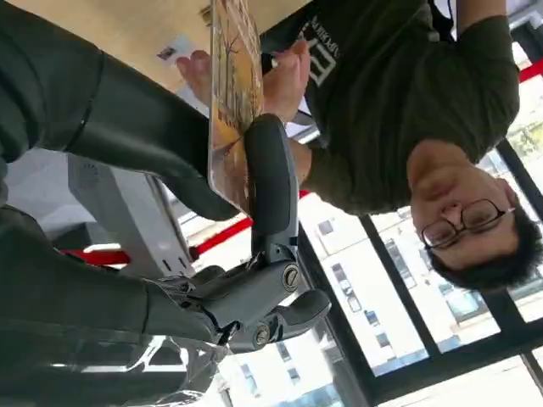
What's the range from the camera to the spot at pixel (322, 24)?

33.1in.

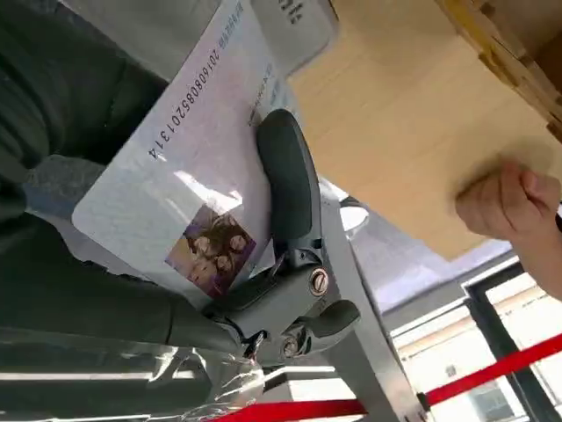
What's the range from the camera to the spot at pixel (464, 332)?

134.6in.

